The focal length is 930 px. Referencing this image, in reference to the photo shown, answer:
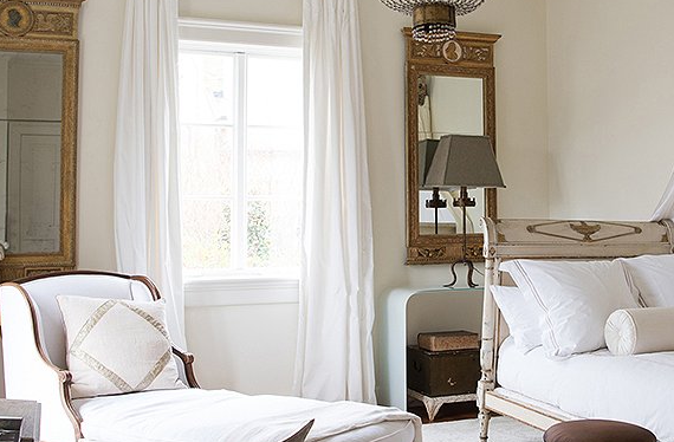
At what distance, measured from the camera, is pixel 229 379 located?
5.55m

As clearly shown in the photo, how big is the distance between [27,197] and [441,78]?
8.39 ft

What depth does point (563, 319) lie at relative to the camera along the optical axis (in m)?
4.08

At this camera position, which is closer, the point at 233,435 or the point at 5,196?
the point at 233,435

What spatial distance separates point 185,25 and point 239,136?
0.70 metres

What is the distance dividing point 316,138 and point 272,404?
87.4 inches

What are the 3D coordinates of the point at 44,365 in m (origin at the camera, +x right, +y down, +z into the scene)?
(-1.17, 0.59, 3.92)

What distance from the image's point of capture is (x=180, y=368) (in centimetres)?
451

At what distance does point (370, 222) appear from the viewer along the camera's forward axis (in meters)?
5.67

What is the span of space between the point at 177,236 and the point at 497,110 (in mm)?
2246

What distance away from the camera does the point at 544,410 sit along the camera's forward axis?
4.09m

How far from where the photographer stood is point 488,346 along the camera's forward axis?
469 centimetres

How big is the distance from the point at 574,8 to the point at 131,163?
2897 mm

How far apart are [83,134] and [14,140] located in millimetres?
346

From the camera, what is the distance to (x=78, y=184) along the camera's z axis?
5280 mm

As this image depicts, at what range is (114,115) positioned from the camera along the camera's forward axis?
5.34m

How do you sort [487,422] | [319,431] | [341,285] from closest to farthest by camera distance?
[319,431]
[487,422]
[341,285]

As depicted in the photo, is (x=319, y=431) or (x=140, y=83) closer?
(x=319, y=431)

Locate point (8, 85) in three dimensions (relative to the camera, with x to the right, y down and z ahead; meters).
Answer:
(-1.71, -0.71, 5.16)

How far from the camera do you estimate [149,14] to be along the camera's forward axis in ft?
17.5

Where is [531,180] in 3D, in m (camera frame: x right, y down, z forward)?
(1.31, -0.28, 6.15)

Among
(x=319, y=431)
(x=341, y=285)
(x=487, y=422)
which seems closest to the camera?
(x=319, y=431)

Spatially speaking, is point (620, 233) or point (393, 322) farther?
point (393, 322)
